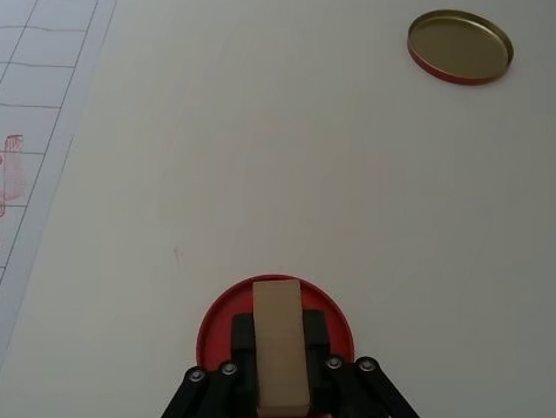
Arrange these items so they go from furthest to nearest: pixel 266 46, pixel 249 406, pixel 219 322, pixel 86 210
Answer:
pixel 266 46, pixel 86 210, pixel 219 322, pixel 249 406

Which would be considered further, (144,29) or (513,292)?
(144,29)

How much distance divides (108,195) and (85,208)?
1.3 cm

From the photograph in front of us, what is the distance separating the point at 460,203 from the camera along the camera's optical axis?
24.4 cm

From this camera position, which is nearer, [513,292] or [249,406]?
[249,406]

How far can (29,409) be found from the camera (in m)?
0.194

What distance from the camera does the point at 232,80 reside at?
0.267 metres

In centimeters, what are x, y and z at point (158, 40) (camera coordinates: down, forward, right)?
(-10.2, 27.7, -7.2)

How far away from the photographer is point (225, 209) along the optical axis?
0.765 feet

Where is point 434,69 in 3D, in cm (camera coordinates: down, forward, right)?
(-8.5, 28.1, 9.5)

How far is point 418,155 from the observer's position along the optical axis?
25.3 cm

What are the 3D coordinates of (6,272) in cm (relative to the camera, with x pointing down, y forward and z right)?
(3.0, 21.4, -12.8)

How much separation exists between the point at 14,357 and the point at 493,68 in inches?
12.20

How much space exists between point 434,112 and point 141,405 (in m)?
0.217

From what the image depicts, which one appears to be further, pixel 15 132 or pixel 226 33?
pixel 226 33

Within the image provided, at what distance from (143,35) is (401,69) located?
0.158 meters

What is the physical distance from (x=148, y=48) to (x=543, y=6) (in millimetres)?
262

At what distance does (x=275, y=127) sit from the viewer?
0.255m

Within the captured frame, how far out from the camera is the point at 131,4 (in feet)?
0.950

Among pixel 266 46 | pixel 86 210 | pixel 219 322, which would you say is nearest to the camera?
pixel 219 322

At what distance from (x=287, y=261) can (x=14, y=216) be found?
0.137 meters

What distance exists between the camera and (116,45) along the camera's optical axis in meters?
0.274

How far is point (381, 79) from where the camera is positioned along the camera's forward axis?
0.897 ft
